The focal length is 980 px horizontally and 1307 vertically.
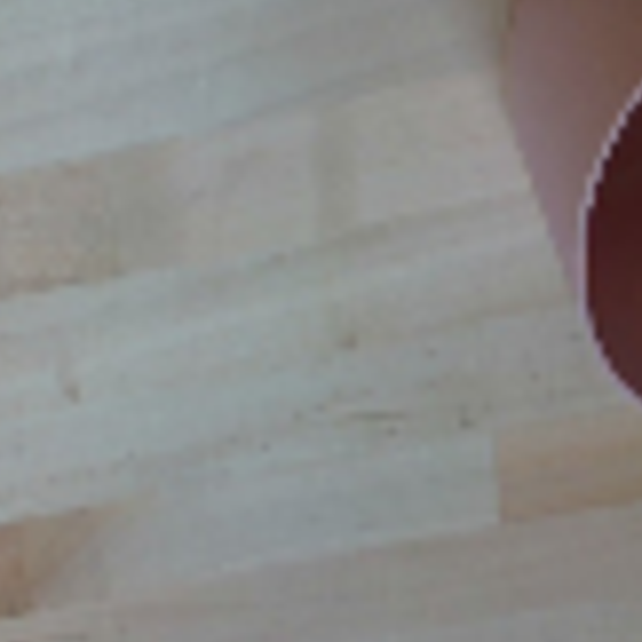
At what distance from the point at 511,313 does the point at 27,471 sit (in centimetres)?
19.0

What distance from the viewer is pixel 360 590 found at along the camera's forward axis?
39.7 cm

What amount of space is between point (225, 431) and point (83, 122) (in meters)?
0.102

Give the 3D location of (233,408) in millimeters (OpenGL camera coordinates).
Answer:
(-33, -25, -370)

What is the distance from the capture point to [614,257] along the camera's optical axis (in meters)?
0.311

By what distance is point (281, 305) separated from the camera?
35.7 cm

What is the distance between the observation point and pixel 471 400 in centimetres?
36.9

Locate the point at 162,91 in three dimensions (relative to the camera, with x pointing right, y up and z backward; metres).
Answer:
(-0.054, 0.059, -0.333)

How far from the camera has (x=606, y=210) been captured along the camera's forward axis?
1.067 ft

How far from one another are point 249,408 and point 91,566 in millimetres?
85

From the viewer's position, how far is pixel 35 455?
14.80 inches

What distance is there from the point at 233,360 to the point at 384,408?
58 millimetres

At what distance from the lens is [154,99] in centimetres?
33.3

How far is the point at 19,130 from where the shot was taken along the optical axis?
0.336 m

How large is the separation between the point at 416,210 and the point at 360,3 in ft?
0.186

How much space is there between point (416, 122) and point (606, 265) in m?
0.072

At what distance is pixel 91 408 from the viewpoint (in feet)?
1.213

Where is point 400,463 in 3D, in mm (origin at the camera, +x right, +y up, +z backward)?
(30, -41, -378)
